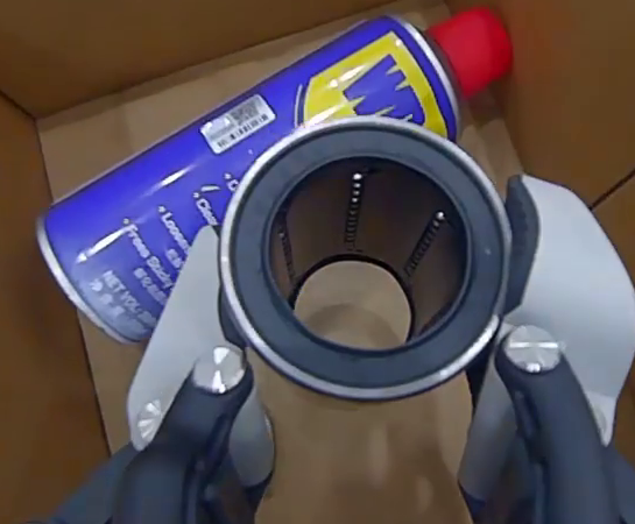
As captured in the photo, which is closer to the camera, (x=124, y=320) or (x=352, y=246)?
(x=352, y=246)

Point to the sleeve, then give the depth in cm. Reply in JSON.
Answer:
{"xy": [254, 269], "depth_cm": 9.9}

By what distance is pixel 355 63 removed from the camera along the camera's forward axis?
19.2 cm

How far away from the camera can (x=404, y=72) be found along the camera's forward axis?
190 millimetres

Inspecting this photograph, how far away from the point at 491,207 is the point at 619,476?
4.8cm

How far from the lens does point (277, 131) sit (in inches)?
7.59

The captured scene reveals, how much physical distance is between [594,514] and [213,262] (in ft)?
0.251

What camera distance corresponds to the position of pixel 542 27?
0.190m

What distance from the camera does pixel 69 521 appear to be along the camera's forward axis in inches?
3.14

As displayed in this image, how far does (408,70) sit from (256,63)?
115mm

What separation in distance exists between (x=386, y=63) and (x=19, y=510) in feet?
0.596

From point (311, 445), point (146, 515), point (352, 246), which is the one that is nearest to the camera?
point (146, 515)

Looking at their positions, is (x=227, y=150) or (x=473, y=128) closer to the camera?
(x=227, y=150)

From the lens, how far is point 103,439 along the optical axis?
0.770ft

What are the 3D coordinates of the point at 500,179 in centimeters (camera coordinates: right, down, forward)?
(8.4, -3.8, 25.4)

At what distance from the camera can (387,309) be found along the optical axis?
9.71 inches

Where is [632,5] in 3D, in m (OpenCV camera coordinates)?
(0.085, -0.070, 0.138)

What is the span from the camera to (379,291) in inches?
9.79
